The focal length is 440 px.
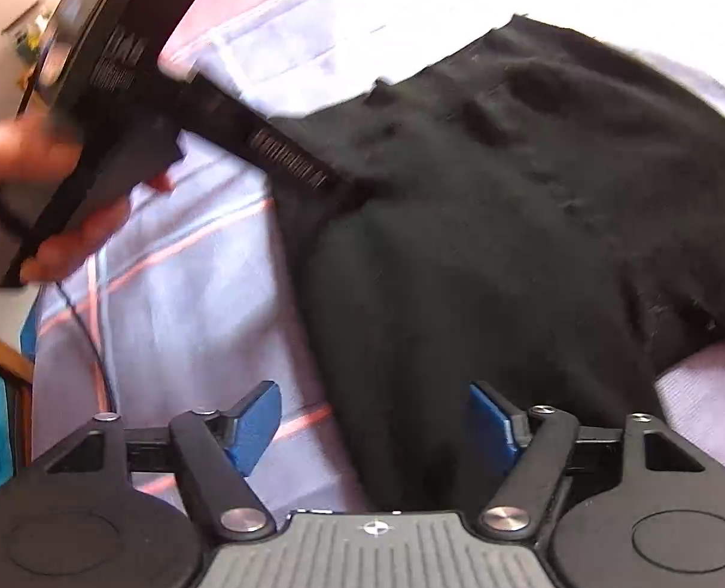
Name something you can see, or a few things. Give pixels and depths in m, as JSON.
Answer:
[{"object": "sheet", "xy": [184, 311], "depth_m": 0.265}, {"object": "pants", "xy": [484, 251], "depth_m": 0.231}]

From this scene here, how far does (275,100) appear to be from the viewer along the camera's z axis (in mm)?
377

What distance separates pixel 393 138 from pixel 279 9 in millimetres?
299

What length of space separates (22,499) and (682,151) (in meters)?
0.340

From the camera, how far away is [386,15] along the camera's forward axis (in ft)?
1.325

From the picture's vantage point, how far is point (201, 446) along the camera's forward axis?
0.079 m

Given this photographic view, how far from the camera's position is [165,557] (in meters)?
0.047

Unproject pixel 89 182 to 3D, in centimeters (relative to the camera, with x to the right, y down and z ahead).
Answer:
(-11.7, -4.7, 16.2)

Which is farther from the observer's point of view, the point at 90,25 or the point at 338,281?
the point at 338,281

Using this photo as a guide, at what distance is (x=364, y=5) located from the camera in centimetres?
42.3

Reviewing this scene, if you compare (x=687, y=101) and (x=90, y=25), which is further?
(x=687, y=101)

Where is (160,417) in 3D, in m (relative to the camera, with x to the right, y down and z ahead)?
(-0.115, 0.071, 0.230)

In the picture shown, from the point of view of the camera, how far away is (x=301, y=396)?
219mm

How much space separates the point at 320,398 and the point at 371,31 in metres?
0.364

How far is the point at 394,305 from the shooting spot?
0.226 metres

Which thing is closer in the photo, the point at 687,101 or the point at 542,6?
the point at 687,101

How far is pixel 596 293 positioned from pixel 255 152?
17.4 cm

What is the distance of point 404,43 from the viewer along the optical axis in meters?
0.374
